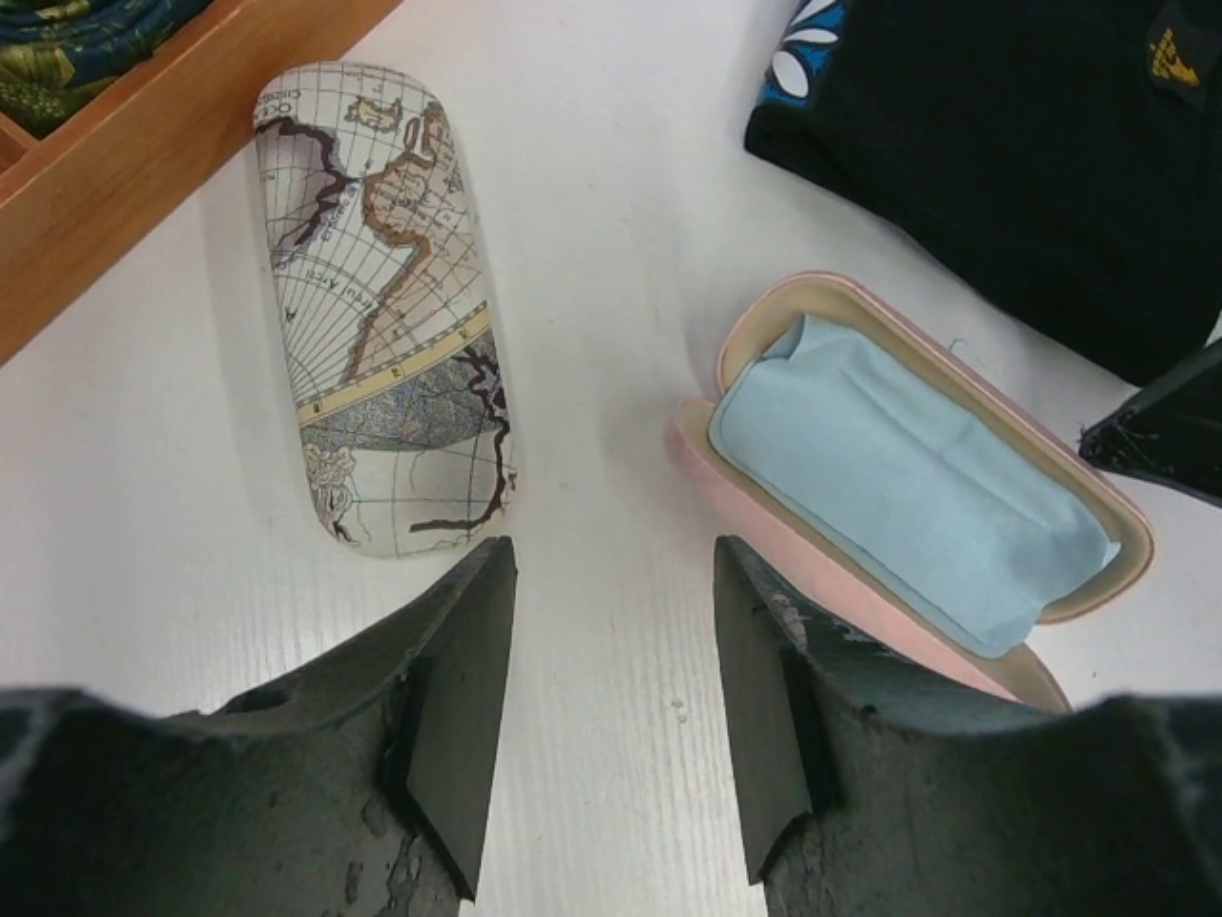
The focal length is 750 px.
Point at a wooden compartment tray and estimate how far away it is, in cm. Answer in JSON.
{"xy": [86, 190], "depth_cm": 20.5}
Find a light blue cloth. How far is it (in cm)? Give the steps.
Pixel: (909, 486)
Edges: (755, 362), (1052, 599)
Apparent size = √((1052 - 755)² + (599 - 362)²) = 380 px
Physical size ≈ 12.3 cm
Distance = focal length · physical size / apparent size = 750 · 12.3 / 380 = 24.3 cm
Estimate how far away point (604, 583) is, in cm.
24.7
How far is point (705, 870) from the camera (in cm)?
23.6
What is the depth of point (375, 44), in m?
0.268
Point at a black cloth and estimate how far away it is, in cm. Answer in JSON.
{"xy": [1037, 138], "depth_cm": 29.8}
